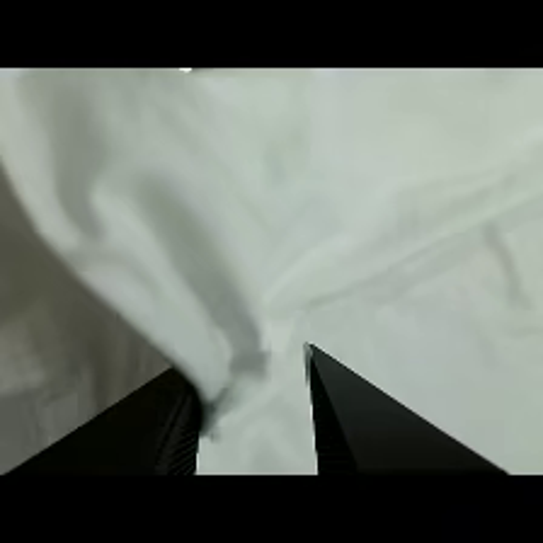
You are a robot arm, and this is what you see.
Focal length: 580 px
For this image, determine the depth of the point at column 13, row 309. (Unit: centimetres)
Roughly 20.8cm.

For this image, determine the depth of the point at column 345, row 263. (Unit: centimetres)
Roughly 31.7cm.

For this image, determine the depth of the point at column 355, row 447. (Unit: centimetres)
Roughly 13.5cm.

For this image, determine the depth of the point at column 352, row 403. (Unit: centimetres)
Roughly 13.7cm.

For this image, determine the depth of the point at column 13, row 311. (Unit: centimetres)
Roughly 20.8cm.

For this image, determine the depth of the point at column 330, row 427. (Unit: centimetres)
Roughly 14.9cm.

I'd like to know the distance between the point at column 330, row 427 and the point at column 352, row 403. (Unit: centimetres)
1.6cm or so.

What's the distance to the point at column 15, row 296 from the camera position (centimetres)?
It's about 20.8cm away.

